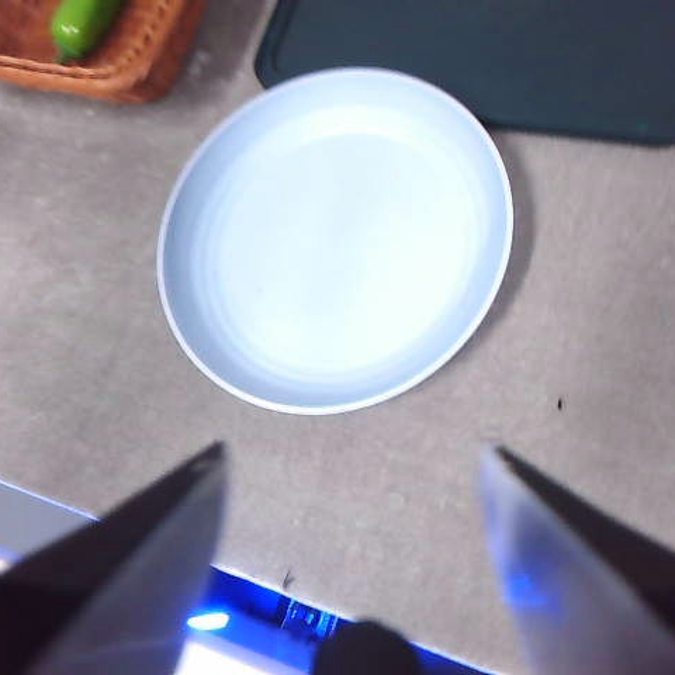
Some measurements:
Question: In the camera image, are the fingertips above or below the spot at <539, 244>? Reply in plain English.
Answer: In the camera image, the fingertips are below the spot at <539, 244>.

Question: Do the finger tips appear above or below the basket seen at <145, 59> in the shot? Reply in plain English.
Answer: In the shot, the finger tips are below the basket seen at <145, 59>.

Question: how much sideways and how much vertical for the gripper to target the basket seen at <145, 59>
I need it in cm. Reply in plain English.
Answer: Go 11.8 cm left and 8.7 cm up.

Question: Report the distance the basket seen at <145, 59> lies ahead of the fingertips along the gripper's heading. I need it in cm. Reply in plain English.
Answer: Around 28.7 cm to go.

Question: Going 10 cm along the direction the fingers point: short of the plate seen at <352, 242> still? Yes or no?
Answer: Yes.

